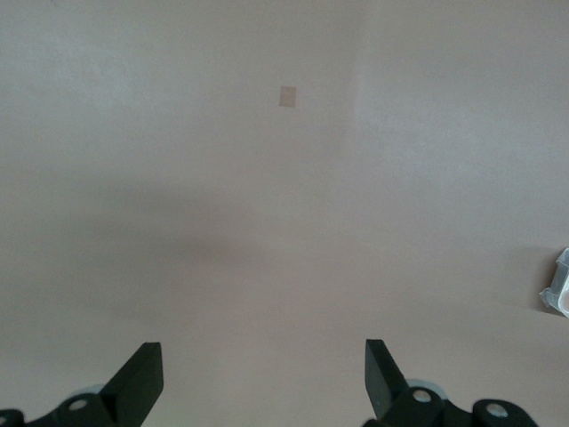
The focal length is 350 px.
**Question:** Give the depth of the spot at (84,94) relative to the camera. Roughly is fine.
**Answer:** 53 cm

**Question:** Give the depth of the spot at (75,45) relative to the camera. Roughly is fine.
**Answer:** 52 cm

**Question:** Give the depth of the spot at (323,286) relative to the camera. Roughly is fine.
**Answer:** 57 cm

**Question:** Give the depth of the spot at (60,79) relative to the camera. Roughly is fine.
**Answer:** 53 cm

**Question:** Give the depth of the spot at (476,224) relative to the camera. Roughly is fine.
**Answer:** 54 cm

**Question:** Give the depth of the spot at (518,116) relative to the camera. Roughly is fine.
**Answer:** 52 cm

